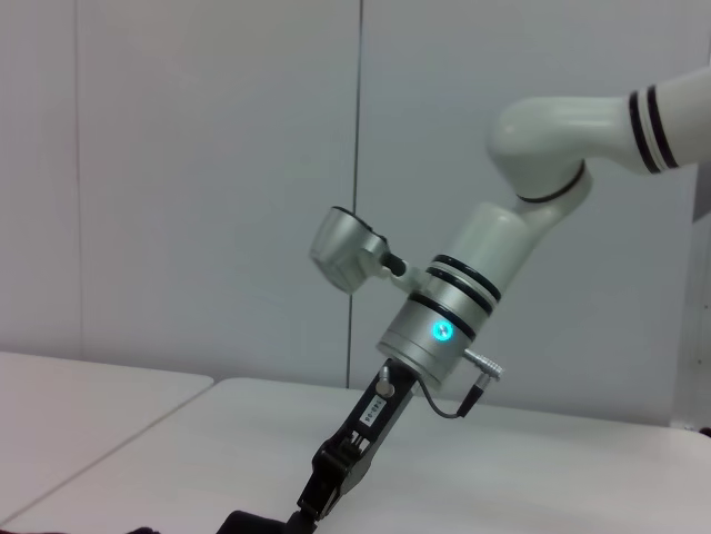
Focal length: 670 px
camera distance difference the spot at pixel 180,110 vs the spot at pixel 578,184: 35.0cm.
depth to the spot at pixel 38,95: 91.3cm.
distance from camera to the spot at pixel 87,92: 89.9cm.
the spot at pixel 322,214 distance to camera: 85.7cm.
